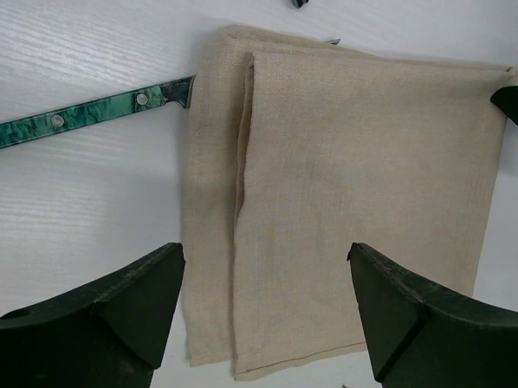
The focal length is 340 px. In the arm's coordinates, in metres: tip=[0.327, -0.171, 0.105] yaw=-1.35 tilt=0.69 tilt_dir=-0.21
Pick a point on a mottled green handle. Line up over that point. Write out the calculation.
Mottled green handle: pixel (22, 130)
Where the gripper would land: (226, 201)
Error right in the picture ≈ -0.111 m
Error up in the picture ≈ 0.050 m
Picture right, in the arm's axes = (cos(yaw), sin(yaw)) = (cos(-1.35), sin(-1.35)) = (0.219, -0.976)
Picture up, in the arm's axes = (-sin(yaw), cos(yaw)) = (0.976, 0.219)
Move = error right × picture right + error up × picture up = -0.111 × (0.219, -0.976) + 0.050 × (0.976, 0.219) = (0.024, 0.119) m
New position = tip + move = (0.327, -0.171) + (0.024, 0.119) = (0.351, -0.052) m
Length of the move = √(0.024² + 0.119²) = 0.121 m
Lined up already (within 0.02 m)? 0.121 ≥ 0.02, so no
